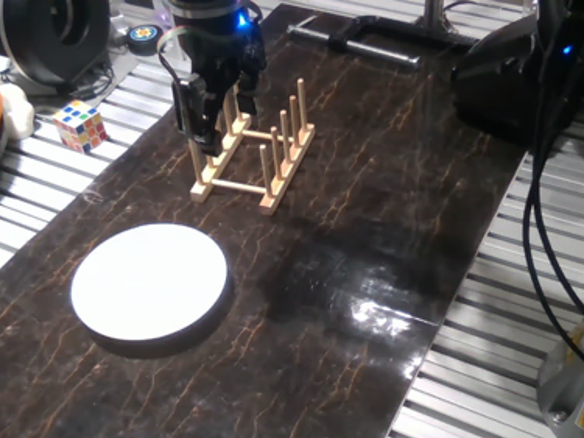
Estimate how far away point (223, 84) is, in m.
0.750
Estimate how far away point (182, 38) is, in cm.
71.3
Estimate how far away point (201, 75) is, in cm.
73.1
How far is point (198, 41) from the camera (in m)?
0.704
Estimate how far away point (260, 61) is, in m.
0.815
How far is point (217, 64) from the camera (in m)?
0.738
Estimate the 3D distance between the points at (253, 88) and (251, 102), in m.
0.021
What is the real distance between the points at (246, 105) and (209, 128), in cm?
10.3
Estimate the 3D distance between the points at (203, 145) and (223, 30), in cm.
13.2
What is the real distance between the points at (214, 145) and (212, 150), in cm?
0.8
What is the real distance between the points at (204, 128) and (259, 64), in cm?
11.6
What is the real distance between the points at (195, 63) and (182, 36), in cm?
2.8
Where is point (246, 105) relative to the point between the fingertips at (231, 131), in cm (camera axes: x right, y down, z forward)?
1.6, -3.5, 1.9
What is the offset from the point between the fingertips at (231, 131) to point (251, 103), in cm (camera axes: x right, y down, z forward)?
2.2, -3.6, 1.4
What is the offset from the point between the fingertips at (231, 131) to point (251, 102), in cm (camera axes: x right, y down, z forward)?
2.2, -3.7, 1.2
